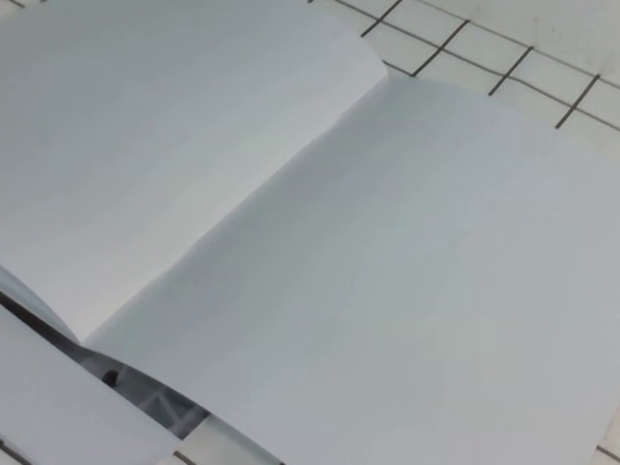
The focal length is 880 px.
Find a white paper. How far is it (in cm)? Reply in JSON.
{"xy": [422, 316], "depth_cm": 42.6}
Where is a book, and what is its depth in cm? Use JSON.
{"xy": [409, 287], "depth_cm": 43.7}
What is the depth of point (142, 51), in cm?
53.6
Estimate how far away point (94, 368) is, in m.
0.387
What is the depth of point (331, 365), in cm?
40.0
